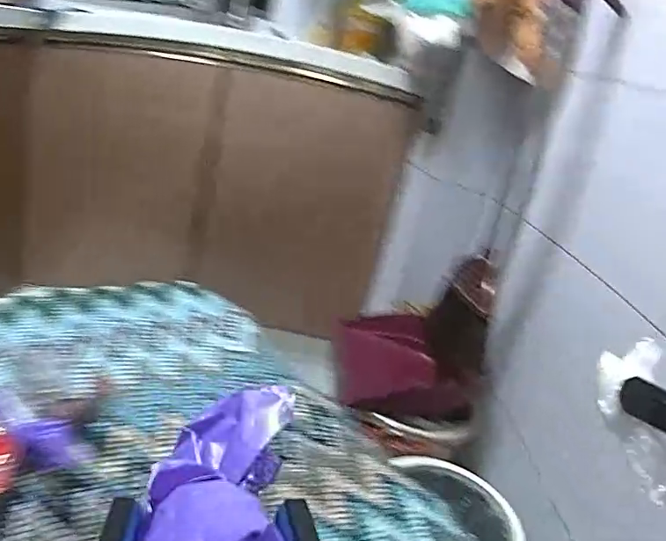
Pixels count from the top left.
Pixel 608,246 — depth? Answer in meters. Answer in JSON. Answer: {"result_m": 0.751}
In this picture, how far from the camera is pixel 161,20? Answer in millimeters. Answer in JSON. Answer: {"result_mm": 1080}
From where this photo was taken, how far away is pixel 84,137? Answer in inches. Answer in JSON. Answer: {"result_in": 45.3}
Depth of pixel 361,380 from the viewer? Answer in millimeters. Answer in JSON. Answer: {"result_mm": 876}
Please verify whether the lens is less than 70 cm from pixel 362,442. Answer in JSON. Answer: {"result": true}
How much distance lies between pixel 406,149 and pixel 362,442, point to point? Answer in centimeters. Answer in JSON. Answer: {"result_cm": 95.2}
